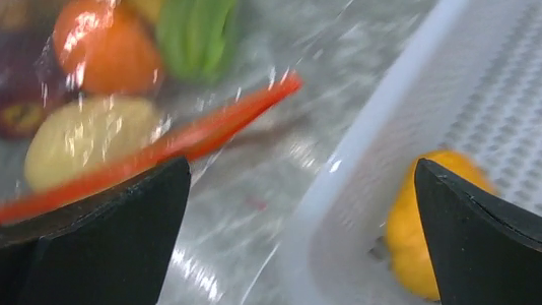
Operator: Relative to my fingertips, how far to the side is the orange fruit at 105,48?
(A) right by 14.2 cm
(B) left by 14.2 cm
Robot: (B)
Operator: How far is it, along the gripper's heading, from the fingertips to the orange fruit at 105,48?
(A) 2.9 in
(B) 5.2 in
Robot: (B)
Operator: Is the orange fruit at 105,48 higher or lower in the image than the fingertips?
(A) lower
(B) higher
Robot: (B)
